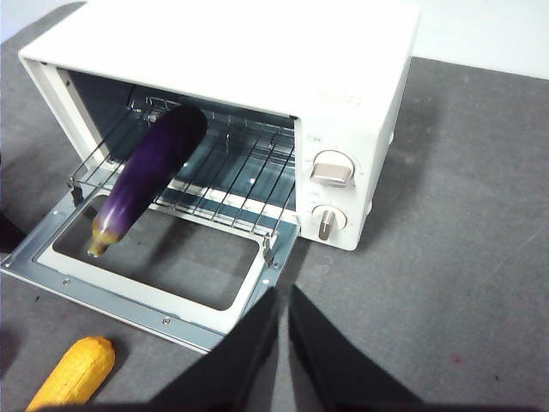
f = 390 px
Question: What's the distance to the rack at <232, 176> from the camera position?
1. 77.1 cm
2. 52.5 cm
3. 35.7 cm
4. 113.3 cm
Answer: 2.

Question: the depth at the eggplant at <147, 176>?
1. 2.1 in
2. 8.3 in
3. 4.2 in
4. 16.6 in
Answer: 4.

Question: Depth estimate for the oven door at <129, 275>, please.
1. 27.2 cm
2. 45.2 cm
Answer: 2.

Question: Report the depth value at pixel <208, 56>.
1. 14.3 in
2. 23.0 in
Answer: 1.

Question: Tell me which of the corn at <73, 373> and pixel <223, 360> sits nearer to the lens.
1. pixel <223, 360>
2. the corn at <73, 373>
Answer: 1.

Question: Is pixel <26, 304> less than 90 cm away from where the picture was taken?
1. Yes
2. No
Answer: 1.

